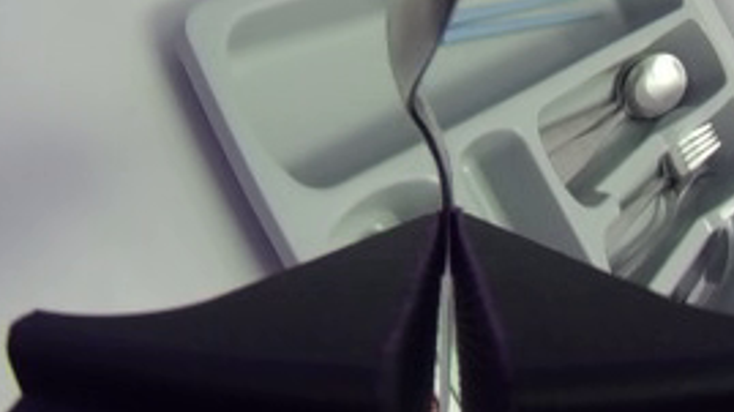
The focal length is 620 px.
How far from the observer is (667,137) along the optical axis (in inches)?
14.30

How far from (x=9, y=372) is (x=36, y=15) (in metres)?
0.131

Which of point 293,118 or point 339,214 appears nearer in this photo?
point 339,214

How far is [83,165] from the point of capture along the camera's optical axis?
0.209 meters

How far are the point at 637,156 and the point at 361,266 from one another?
314 mm

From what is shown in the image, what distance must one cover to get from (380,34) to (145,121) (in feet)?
0.419

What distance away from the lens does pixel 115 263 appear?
0.208m

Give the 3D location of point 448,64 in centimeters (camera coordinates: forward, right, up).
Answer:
(31.8, 4.3, 7.4)

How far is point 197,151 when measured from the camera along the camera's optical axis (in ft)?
0.770

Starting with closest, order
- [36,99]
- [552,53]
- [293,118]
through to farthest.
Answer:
[36,99] < [293,118] < [552,53]

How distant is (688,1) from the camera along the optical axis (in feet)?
1.268

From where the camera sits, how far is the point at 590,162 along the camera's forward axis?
0.353 meters

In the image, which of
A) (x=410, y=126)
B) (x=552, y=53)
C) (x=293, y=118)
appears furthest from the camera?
(x=552, y=53)

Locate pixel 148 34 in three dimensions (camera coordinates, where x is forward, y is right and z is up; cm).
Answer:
(23.5, -9.0, 6.5)

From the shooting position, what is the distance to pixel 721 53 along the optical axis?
389mm

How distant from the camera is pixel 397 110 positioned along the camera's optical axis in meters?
0.289

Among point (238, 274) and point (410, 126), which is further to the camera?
point (410, 126)

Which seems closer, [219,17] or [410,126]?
[219,17]

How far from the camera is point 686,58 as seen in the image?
40.2 cm

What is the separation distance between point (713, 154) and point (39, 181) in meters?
0.427

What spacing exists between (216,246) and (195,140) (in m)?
0.042

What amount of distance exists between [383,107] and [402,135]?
0.61 inches

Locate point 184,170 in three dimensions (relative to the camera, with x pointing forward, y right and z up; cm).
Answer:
(23.0, -7.0, 1.1)
